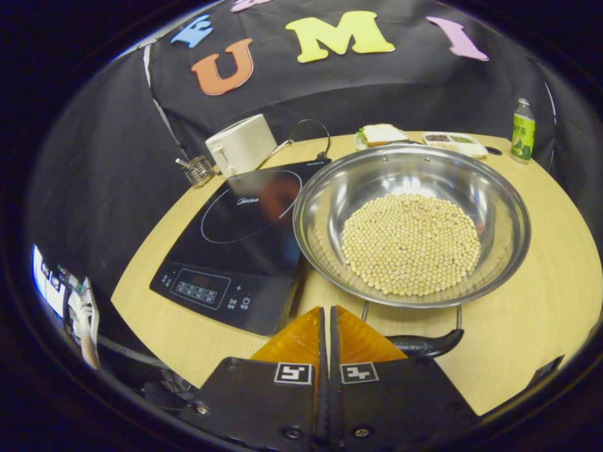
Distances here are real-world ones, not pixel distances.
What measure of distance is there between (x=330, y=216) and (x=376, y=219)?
63 mm

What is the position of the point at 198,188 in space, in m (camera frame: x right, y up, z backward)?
(-0.355, 0.145, -0.618)

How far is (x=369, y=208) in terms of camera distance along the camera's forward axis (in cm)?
27.4

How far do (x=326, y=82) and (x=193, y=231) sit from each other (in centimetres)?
69.3

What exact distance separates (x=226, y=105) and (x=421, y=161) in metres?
0.79

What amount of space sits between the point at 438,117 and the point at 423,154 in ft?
1.69

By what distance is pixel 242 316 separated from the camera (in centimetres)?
17.9

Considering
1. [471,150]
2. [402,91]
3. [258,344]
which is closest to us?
[258,344]

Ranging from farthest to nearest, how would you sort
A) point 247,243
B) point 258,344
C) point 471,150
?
point 471,150
point 247,243
point 258,344

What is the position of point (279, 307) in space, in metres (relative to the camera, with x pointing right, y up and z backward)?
(-0.023, -0.088, -0.178)

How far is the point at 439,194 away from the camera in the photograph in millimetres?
247

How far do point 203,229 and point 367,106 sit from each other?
2.241ft

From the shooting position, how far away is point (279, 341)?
0.10m

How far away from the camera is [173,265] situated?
0.27 meters

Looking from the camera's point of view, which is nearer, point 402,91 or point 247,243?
point 247,243

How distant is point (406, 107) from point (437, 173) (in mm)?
505

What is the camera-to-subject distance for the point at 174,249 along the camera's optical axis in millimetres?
304

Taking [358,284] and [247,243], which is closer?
[358,284]

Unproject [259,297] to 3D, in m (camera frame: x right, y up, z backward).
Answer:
(-0.044, -0.083, -0.192)

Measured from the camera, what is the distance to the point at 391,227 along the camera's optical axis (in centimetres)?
24.0

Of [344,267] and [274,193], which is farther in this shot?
[274,193]

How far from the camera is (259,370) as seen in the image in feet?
0.20

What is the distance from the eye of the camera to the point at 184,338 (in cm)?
21.9
